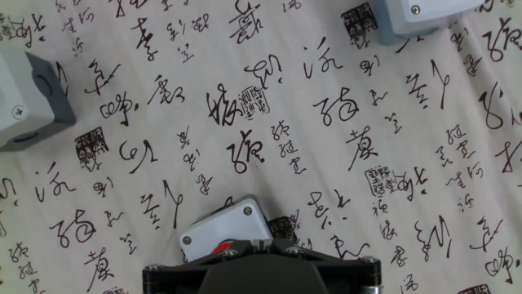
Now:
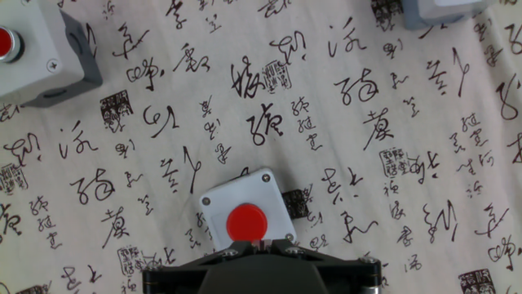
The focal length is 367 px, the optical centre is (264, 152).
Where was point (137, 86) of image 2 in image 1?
[111, 122]
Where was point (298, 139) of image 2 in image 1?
[281, 164]
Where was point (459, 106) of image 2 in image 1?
[443, 119]
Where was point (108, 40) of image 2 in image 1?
[80, 77]
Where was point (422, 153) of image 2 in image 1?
[408, 170]
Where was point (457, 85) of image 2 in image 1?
[439, 97]
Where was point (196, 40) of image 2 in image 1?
[169, 71]
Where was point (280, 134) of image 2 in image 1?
[262, 160]
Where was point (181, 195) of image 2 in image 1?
[164, 231]
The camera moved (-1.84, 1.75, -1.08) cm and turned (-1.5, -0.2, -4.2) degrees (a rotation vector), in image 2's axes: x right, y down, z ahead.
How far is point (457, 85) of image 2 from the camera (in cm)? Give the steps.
In image 1: (439, 97)
Lens distortion: small
Corrected for the turn = (439, 97) rotated by (1.5, 0.2, 4.2) degrees = (445, 100)
Parallax in y = 100 − 85 = 15 px
Pixels from centre = 100 − 152 = -52 px
Depth = (focal length × move down − pixels from centre × move ahead) ÷ parallax = (367 × 1.75 − (-52) × (-1.08)) ÷ 15 = (642.25 − 56.16) ÷ 15 = 586.09 ÷ 15 = 39.1 cm
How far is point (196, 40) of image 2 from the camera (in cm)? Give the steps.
In image 1: (169, 71)
Lens distortion: small
Corrected for the turn = (169, 71) rotated by (1.5, 0.2, 4.2) degrees = (176, 54)
Parallax in x = 176 − 196 = -20 px
Pixels from centre = 176 − 264 = -88 px
Depth = (focal length × move right − pixels from centre × move ahead) ÷ parallax = (367 × (-1.84) − (-88) × (-1.08)) ÷ (-20) = (-675.28 − 95.04) ÷ (-20) = -770.32 ÷ (-20) = 38.5 cm
